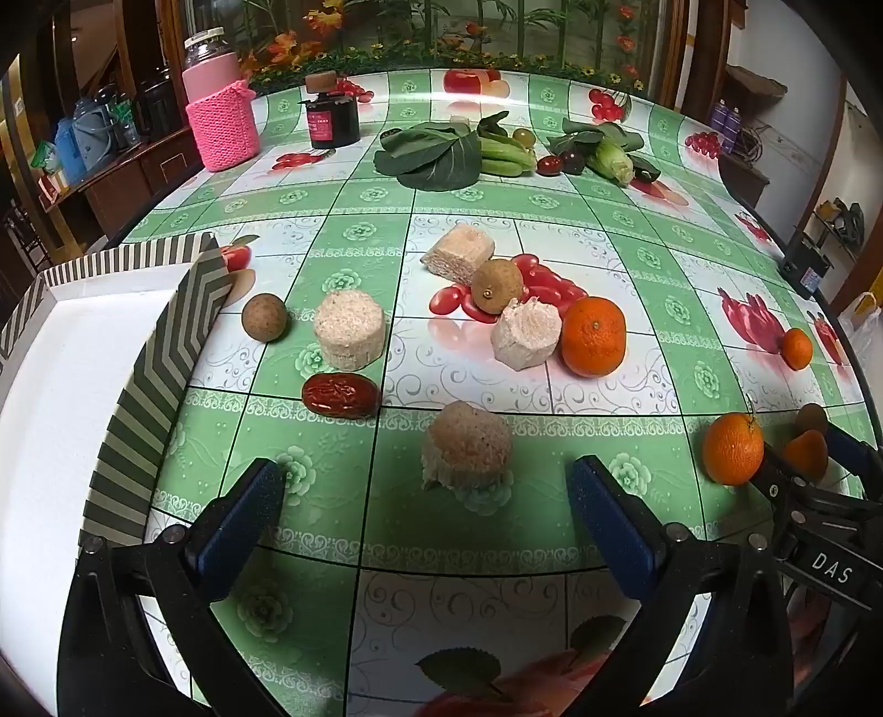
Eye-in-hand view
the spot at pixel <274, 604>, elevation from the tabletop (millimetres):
0
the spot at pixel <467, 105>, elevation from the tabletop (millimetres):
21
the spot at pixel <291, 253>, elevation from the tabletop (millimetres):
0
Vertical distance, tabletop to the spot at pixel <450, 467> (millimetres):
15
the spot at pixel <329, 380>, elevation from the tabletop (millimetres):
16
